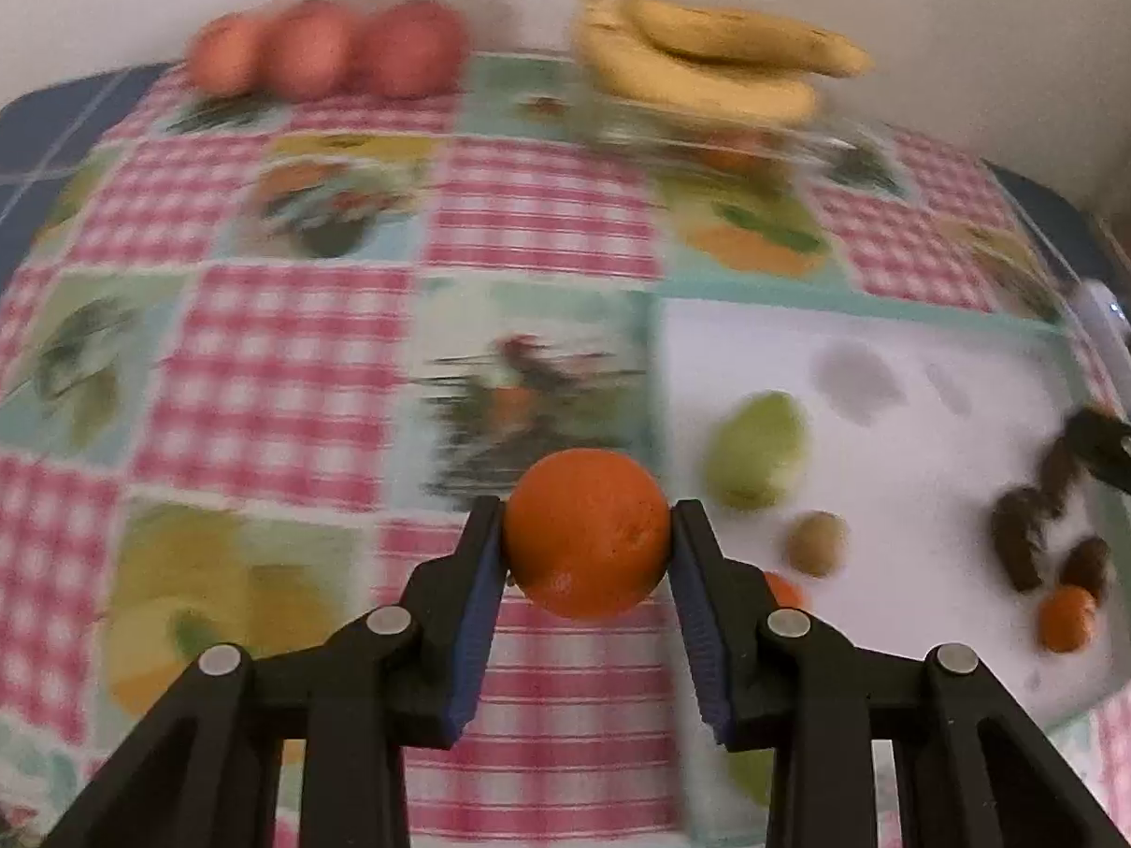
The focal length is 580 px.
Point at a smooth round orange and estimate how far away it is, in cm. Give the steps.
Position in the image: (583, 520)
Endpoints: (504, 536), (669, 529)
Size in the image = √((669 - 504)² + (536 - 529)²) = 165 px
Actual size ≈ 3.1 cm
Depth = focal length · actual size / size in the image = 580 · 3.1 / 165 = 10.9 cm
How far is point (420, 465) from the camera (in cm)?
22.4
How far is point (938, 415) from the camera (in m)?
0.27
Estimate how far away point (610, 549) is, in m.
0.10
